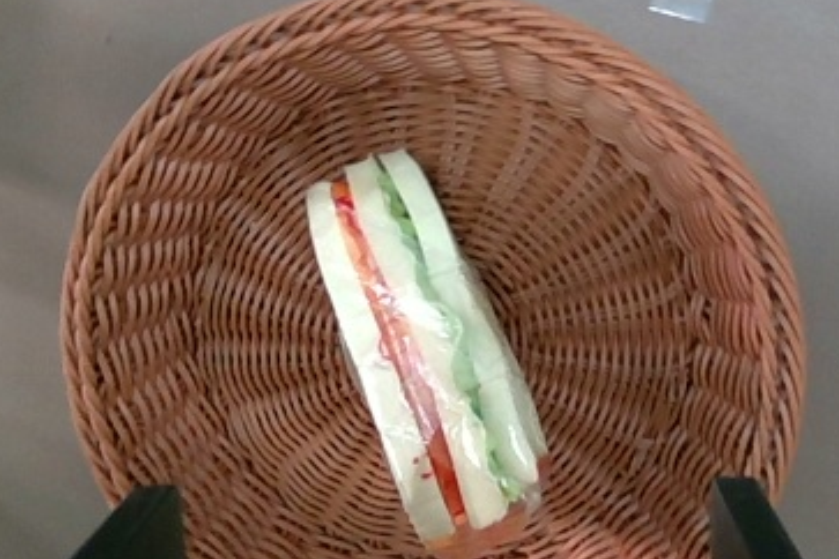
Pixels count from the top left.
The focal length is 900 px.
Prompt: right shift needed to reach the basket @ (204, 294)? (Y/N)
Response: N

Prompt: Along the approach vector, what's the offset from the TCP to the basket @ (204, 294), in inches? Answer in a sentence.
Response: In the pointing direction, the distance still to close between the jaws and the basket @ (204, 294) is 9.1 in.

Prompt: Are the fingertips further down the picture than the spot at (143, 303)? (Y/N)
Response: Y.

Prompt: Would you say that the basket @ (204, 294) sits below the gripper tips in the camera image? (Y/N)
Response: N.

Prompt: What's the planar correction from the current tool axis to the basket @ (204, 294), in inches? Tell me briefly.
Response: You'd move 4.8 in left and 1.7 in down.

